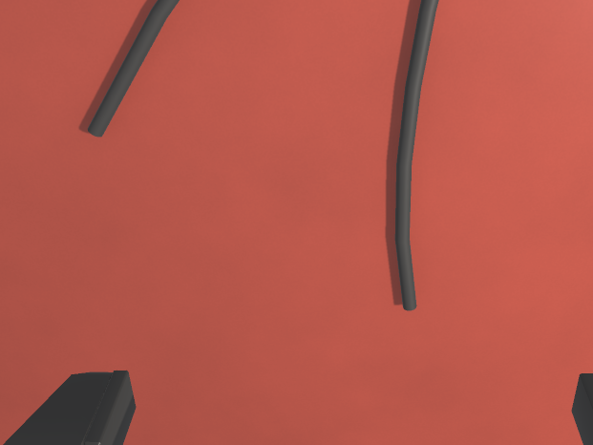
<question>Depth of the spot at pixel (44, 234) from the viewer? Don't use digits.</question>
<answer>twenty-nine centimetres</answer>
<question>delta depth the spot at pixel (327, 296) vs the spot at pixel (256, 63)? Don't use digits.</question>
<answer>five centimetres</answer>
<question>Farther one, the spot at pixel (133, 1) or the spot at pixel (394, 290)?</question>
<answer>the spot at pixel (394, 290)</answer>
